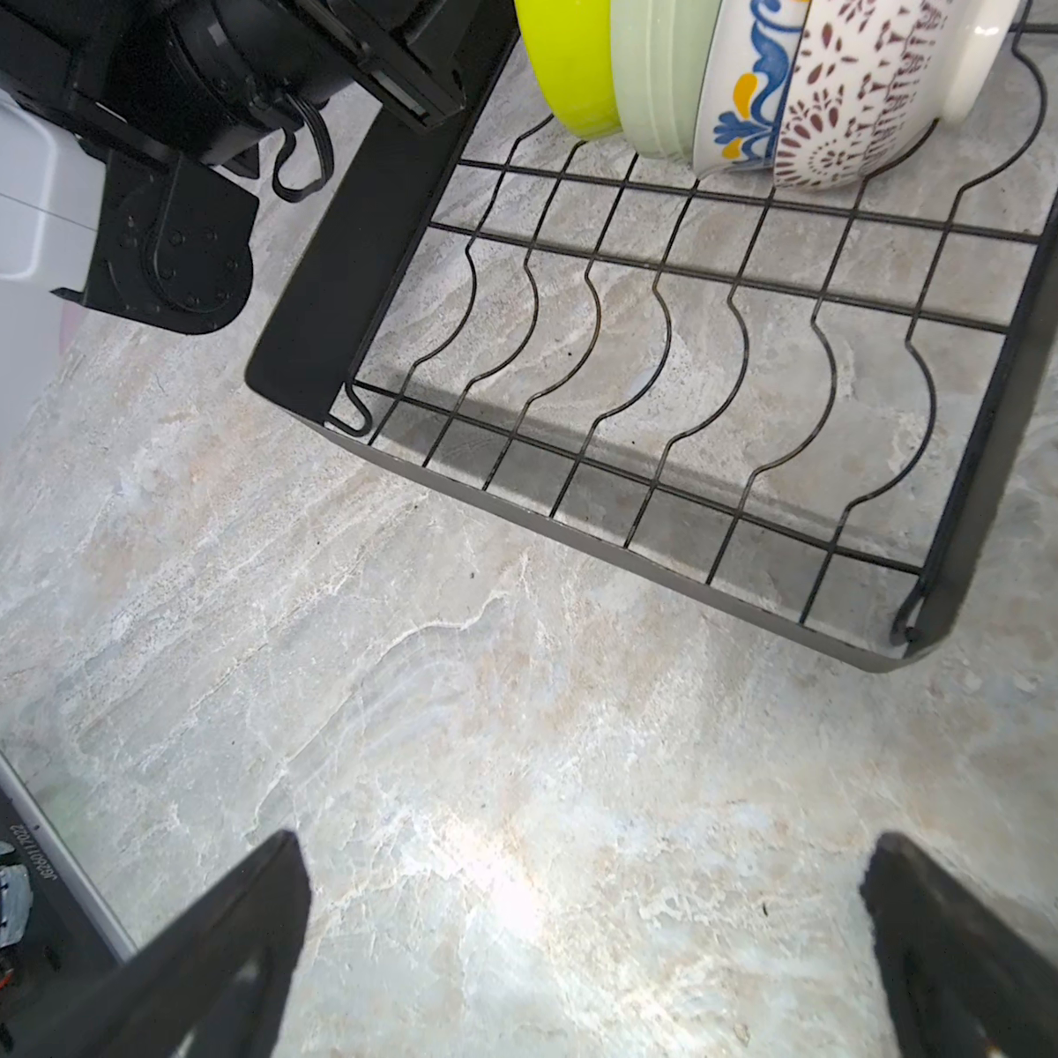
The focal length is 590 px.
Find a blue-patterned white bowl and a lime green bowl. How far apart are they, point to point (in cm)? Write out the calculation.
Blue-patterned white bowl: at (745, 118), depth: about 21.0 cm
Lime green bowl: at (573, 63), depth: about 22.1 cm
Offset in the image plane: about 6.7 cm
Depth offset = 22.1 - 21.0 = 1.1 cm
Straight-line distance = sqrt(offset in the image plane^2 + depth offset^2) = sqrt(6.7^2 + 1.1^2) = 6.8 cm
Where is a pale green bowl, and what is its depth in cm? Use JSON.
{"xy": [653, 82], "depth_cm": 21.2}
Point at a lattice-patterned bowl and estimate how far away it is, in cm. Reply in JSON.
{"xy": [854, 100], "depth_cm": 20.2}
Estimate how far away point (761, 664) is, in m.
0.235
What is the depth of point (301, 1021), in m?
0.259
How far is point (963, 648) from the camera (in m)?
0.215
